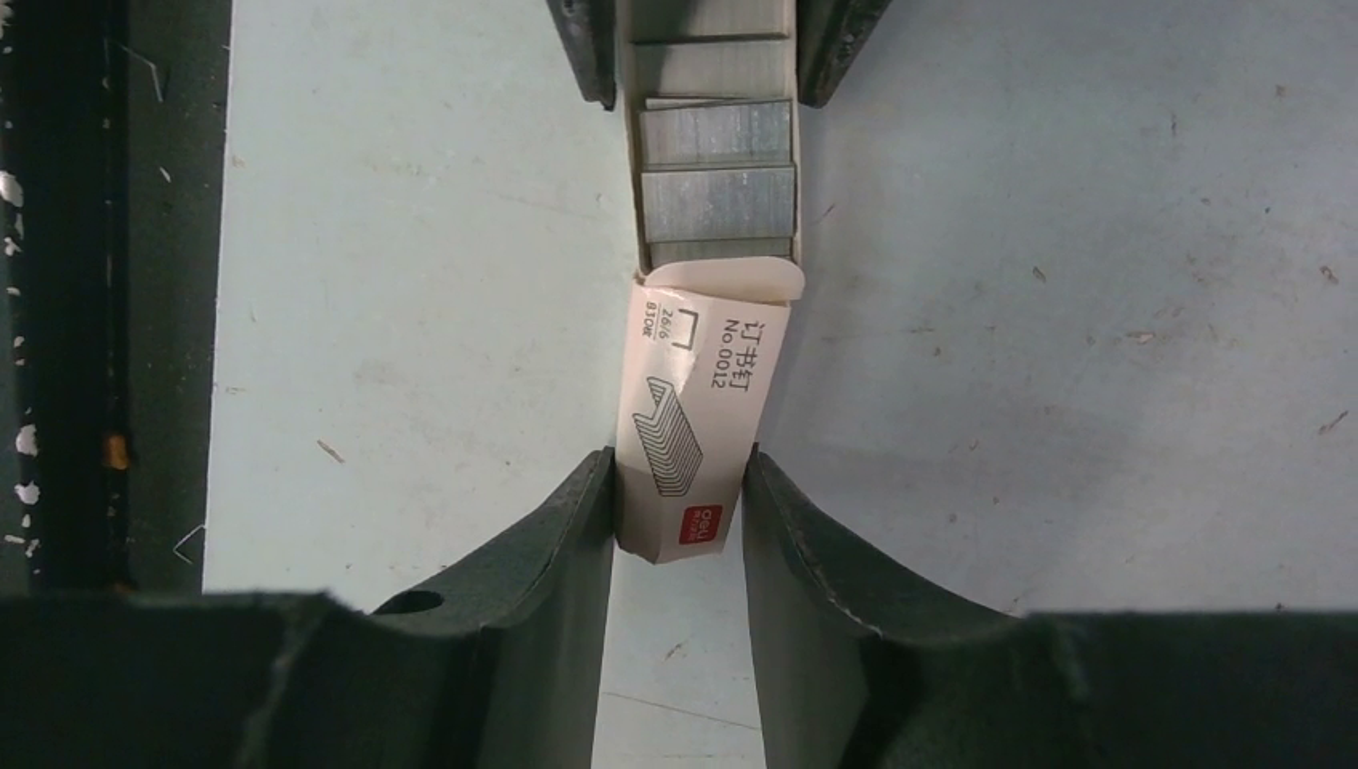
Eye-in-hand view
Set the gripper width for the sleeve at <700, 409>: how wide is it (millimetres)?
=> approx. 27 millimetres
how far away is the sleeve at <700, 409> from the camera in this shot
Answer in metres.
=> approx. 0.127 metres
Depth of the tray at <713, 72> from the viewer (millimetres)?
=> approx. 115 millimetres
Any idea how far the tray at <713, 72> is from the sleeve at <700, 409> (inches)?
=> approx. 2.3 inches
